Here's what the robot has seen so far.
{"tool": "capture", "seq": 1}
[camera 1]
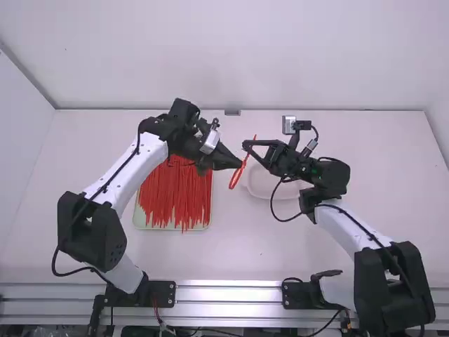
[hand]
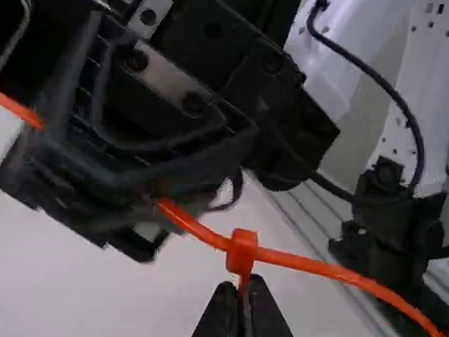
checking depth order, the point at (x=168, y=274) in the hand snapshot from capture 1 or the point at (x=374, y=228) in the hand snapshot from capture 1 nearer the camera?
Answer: The point at (x=374, y=228) in the hand snapshot from capture 1.
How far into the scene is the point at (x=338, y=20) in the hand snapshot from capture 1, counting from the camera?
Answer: 10.1in.
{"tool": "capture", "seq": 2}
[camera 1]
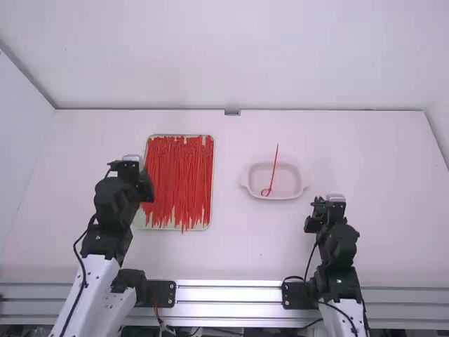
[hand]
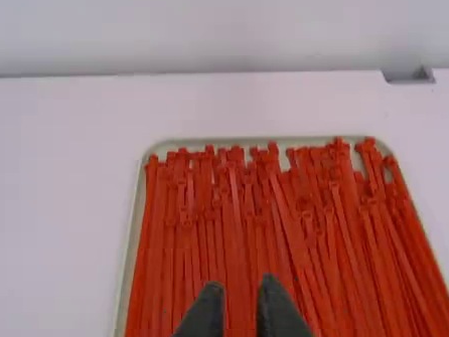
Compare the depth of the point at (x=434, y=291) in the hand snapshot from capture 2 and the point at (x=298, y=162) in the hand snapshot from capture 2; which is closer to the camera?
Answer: The point at (x=434, y=291) in the hand snapshot from capture 2.
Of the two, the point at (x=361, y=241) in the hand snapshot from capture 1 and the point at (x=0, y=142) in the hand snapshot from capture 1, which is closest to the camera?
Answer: The point at (x=361, y=241) in the hand snapshot from capture 1.
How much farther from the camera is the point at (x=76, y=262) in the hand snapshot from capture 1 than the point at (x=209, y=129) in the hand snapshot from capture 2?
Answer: 6.9in.
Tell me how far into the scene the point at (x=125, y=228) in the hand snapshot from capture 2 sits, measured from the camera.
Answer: 14.1in.
